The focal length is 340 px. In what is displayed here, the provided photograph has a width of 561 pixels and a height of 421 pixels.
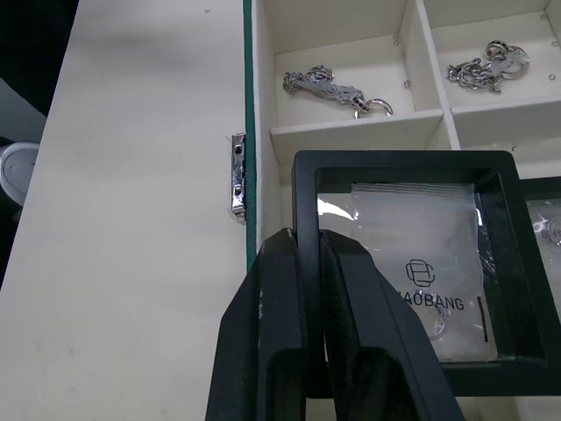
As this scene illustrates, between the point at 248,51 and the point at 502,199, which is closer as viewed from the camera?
the point at 502,199

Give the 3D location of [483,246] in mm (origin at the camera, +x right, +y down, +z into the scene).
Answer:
(64, 11, 106)

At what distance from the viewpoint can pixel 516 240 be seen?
9.7 centimetres

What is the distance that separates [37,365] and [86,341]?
29 mm

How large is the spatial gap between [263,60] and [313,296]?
0.380 ft

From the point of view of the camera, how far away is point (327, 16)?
198 mm

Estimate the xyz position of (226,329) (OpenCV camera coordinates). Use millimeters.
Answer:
(-10, 23, 66)

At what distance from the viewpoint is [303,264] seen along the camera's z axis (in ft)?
0.310

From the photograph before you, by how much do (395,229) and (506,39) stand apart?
16.1 cm

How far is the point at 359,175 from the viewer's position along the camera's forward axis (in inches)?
4.40

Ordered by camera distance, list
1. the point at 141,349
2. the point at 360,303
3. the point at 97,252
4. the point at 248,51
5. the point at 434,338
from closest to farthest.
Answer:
the point at 360,303, the point at 434,338, the point at 248,51, the point at 141,349, the point at 97,252

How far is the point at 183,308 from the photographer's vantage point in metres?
0.179

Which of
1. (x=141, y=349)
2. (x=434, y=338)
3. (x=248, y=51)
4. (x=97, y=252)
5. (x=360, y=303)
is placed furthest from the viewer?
(x=97, y=252)

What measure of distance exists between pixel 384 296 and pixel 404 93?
0.538 feet

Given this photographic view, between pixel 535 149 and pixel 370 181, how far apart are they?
0.365 feet

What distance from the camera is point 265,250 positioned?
83mm

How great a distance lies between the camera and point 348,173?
0.111m

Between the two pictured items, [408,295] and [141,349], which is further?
[141,349]

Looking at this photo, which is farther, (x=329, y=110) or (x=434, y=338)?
(x=329, y=110)

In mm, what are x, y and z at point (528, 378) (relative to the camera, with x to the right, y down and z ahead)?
(63, 42, 85)

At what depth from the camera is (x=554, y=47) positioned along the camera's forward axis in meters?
0.183

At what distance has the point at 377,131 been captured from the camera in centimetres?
15.9
